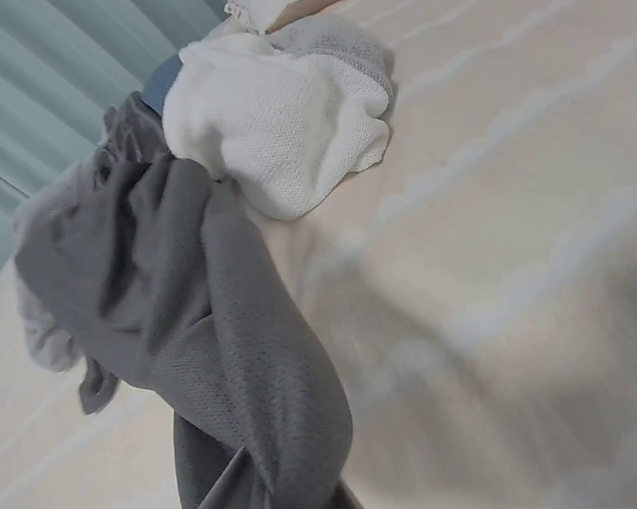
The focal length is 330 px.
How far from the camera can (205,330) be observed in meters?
0.12

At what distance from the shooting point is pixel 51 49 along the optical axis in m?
0.89

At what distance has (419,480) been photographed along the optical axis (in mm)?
106

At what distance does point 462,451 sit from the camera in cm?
10.5

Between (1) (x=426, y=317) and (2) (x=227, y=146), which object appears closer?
(1) (x=426, y=317)

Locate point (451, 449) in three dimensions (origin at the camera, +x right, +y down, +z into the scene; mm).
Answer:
(51, 70, 107)

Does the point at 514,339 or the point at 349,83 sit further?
the point at 349,83

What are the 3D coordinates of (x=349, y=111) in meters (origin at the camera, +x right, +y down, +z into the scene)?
(0.021, -0.089, 0.200)

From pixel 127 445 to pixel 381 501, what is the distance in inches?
7.12

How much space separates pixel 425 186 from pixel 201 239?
0.388 ft

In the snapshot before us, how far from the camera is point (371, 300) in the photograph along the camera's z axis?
0.513 ft

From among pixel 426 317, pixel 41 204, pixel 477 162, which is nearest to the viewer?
pixel 426 317

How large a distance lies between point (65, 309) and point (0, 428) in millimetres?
405

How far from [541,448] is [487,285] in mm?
66

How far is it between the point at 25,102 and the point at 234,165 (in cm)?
147.2

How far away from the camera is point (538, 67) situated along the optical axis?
0.17 metres

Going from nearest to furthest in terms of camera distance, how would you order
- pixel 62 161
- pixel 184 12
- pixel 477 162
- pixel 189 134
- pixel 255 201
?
pixel 477 162
pixel 189 134
pixel 255 201
pixel 184 12
pixel 62 161

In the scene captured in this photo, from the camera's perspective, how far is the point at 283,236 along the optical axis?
21.2cm

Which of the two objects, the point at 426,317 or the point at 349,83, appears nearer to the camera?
the point at 426,317

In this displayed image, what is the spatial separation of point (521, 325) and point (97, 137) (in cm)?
156.8

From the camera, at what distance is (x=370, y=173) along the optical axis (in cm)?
20.0

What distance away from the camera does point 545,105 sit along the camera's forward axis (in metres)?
0.16

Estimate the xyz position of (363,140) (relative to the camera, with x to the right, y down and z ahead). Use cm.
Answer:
(2.9, -7.0, 19.9)
